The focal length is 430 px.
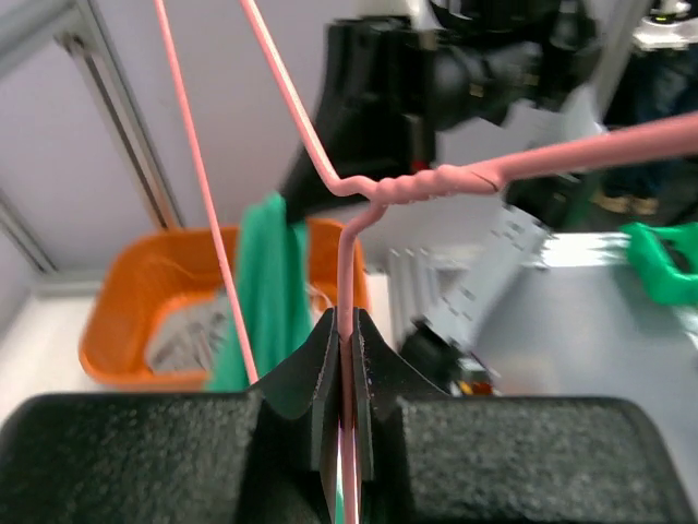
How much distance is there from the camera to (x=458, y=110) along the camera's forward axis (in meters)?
0.270

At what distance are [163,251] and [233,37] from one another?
0.358 metres

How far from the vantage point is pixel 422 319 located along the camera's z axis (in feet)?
1.945

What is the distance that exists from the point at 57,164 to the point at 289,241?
0.679 metres

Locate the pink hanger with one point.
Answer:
[435, 180]

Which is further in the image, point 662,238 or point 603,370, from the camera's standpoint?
point 662,238

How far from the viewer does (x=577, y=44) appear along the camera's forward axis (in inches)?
11.99

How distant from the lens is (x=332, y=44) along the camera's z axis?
0.264m

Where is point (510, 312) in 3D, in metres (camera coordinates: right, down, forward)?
(0.293, 0.081, 0.784)

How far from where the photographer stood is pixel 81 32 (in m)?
0.510

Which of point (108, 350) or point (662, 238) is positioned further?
point (662, 238)

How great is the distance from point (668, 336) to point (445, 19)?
724 mm

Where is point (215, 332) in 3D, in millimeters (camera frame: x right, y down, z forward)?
(-219, 102, 686)

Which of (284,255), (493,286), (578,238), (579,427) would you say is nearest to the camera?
(579,427)

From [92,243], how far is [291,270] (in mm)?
765

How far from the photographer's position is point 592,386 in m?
0.676

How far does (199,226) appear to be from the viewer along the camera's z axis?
79.7 cm

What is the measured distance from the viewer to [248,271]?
0.269 metres
